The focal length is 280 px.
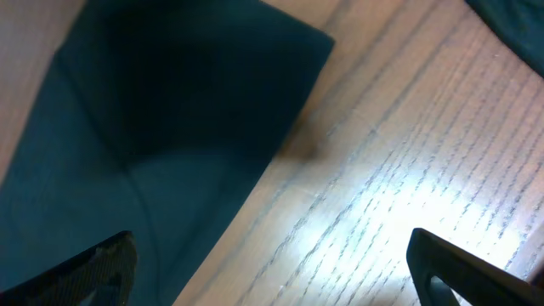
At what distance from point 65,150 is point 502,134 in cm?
24.2

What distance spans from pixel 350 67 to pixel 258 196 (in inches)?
3.34

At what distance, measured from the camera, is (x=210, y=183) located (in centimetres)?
15.8

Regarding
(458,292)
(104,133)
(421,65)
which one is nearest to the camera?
(458,292)

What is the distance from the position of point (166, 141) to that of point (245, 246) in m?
0.076

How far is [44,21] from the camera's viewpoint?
0.496 ft

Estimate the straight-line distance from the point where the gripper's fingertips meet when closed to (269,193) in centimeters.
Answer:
6.2

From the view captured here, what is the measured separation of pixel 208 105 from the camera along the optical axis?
0.151 metres

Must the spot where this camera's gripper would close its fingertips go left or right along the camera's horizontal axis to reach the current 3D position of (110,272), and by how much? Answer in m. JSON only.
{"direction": "left", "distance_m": 0.047}

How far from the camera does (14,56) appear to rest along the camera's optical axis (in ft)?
0.513

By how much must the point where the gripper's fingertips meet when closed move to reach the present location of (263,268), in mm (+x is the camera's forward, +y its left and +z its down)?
(69, 4, 34)

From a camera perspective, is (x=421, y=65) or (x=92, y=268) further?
(x=421, y=65)

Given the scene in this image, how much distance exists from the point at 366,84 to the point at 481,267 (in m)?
0.097

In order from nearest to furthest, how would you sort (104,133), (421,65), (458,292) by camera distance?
1. (458,292)
2. (421,65)
3. (104,133)

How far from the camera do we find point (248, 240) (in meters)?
0.162

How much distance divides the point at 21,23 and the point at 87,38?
0.128ft

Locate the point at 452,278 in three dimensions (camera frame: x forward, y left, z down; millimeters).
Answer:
(73, -49, 34)

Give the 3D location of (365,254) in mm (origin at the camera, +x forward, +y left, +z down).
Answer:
(156, -55, 58)

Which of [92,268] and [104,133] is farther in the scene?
[104,133]

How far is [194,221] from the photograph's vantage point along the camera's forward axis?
0.163m

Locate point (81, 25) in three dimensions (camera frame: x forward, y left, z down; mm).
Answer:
(150, 103, -69)

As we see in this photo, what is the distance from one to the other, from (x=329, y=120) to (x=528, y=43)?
9.5 cm

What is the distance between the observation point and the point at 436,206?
0.148 m

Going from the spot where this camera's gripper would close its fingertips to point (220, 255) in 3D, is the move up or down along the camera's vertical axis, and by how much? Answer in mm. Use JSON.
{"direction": "down", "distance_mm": 27}

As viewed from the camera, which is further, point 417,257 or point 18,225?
point 18,225

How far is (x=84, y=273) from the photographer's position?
0.230 ft

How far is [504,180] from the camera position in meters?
0.142
